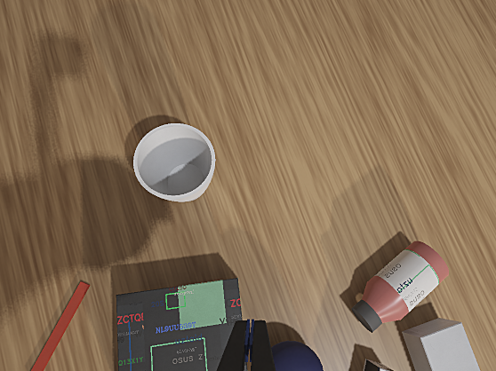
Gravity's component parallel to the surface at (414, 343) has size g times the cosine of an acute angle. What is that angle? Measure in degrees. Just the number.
0
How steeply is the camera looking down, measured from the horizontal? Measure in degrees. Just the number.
76
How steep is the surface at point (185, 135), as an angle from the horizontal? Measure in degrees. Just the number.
82
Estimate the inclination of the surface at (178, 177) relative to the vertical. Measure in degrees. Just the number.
90
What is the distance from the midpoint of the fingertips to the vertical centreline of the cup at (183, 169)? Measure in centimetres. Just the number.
14.3
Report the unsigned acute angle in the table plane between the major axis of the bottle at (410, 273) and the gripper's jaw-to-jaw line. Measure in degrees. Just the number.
38
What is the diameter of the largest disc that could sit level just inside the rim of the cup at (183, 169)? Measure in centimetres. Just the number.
6.6
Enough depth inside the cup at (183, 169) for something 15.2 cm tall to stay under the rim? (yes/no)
no
